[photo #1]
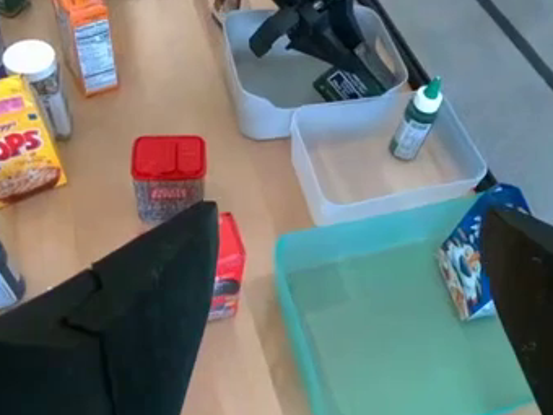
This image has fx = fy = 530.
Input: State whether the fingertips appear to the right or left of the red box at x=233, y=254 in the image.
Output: right
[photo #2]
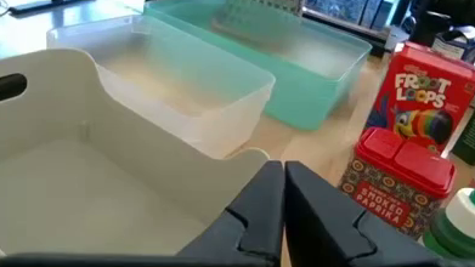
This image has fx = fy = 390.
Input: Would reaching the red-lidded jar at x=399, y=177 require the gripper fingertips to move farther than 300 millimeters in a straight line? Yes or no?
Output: no
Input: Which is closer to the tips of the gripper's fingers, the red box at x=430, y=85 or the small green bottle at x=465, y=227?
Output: the small green bottle
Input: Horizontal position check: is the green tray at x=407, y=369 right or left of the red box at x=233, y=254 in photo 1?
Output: right
